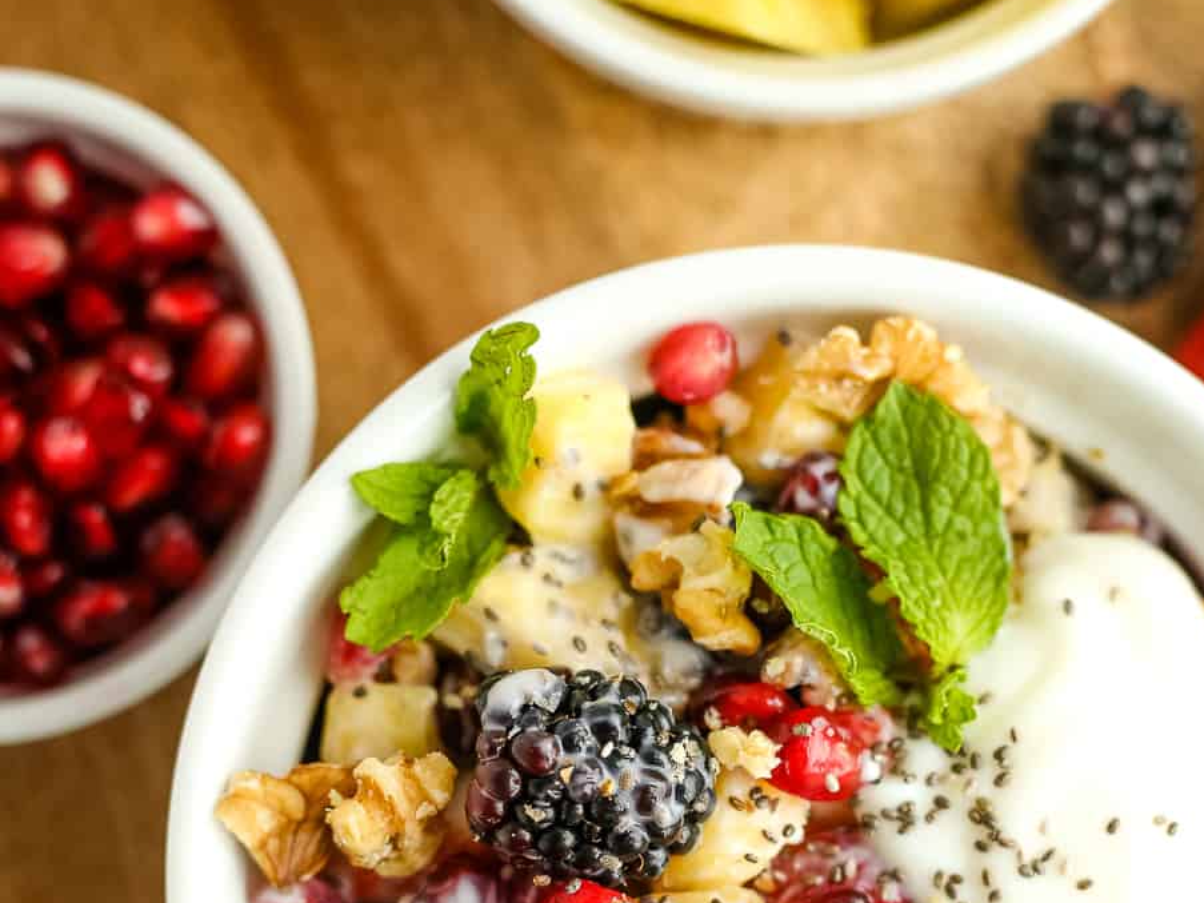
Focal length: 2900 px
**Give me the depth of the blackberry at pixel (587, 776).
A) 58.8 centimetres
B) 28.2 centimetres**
B

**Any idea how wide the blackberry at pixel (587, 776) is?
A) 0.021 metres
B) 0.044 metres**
A

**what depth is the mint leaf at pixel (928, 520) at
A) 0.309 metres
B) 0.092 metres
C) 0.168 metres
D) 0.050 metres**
A

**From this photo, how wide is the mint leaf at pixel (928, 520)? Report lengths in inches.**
0.6 inches.

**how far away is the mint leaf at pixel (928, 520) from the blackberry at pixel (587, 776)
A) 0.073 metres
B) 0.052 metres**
B

